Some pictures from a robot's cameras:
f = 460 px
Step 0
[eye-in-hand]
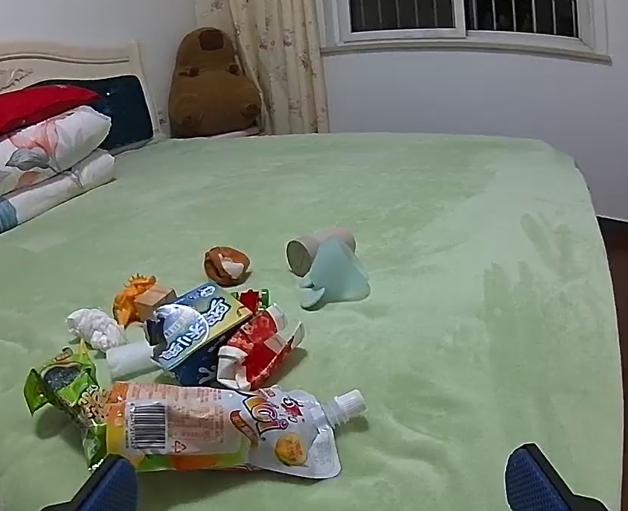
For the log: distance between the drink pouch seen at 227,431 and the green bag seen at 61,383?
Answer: Roughly 150 millimeters
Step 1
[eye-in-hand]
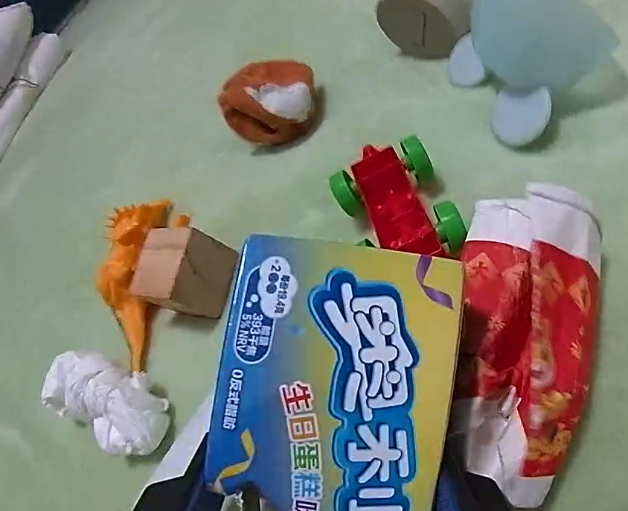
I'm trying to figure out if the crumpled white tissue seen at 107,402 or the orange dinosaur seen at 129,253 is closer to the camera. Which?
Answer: The crumpled white tissue
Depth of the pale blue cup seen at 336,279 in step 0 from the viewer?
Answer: Roughly 480 millimeters
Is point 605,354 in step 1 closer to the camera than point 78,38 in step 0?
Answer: Yes
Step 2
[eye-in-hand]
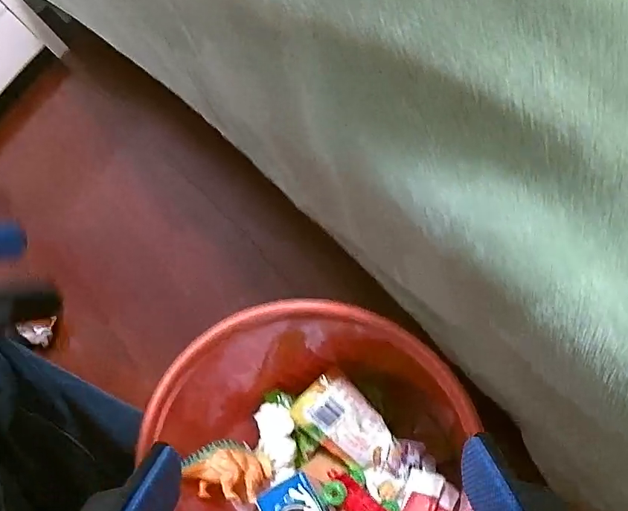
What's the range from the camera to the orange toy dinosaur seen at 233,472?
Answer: Roughly 326 millimeters
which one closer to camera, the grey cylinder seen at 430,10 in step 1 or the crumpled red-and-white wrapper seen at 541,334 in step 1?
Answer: The crumpled red-and-white wrapper
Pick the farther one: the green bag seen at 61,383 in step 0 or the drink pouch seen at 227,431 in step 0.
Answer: The green bag
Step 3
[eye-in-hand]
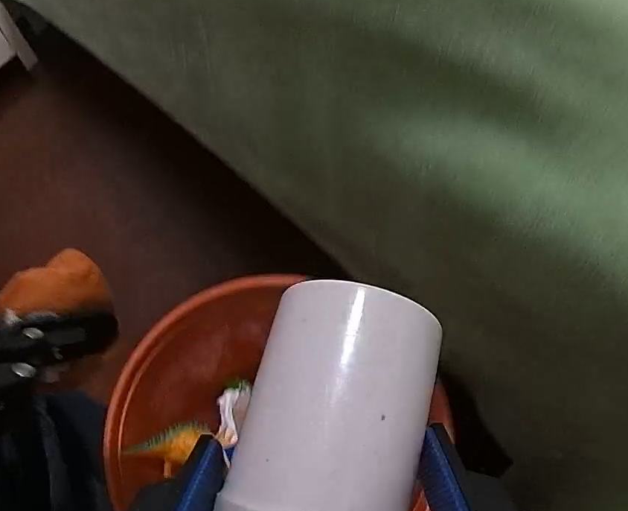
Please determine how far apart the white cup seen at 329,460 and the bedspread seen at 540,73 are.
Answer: Roughly 131 millimeters
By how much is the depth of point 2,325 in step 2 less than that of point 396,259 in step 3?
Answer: 129 millimeters
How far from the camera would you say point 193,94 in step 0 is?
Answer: Roughly 2445 millimeters
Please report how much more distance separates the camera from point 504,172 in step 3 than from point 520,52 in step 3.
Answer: Roughly 22 millimeters
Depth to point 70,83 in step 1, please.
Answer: Roughly 852 millimeters
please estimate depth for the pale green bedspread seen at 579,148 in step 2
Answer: Roughly 84 millimeters
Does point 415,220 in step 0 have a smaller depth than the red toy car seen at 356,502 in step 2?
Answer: No
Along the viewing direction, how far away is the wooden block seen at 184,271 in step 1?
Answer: Roughly 202 millimeters
